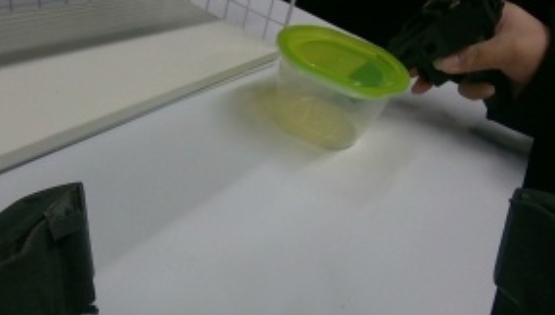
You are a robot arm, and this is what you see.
**Question:** If you measured from the camera, how much farther would the spot at pixel 427,113 be than the spot at pixel 373,150, in centimeters? No need to be exact. Don't use digits.
**Answer:** nine centimetres

**Question:** How far apart, point to point, are the spot at pixel 229,34 and the spot at pixel 373,150, in centimeters? No need to be exact. Don't use digits.
**Answer:** nineteen centimetres

**Question:** What's the additional depth of the spot at pixel 229,34 compared with the spot at pixel 550,261, in centimeters? No need to be exact. Don't use digits.
**Answer:** thirty-five centimetres

**Question:** So how far away from us is the spot at pixel 515,102 in this picture, in centimeters? No need to be exact. Don't use digits.
**Answer:** thirty-nine centimetres

**Question:** Estimate the camera's range to the spot at pixel 144,14. (in centimeters) No need to be exact. Don't use digits.
**Answer:** forty-one centimetres

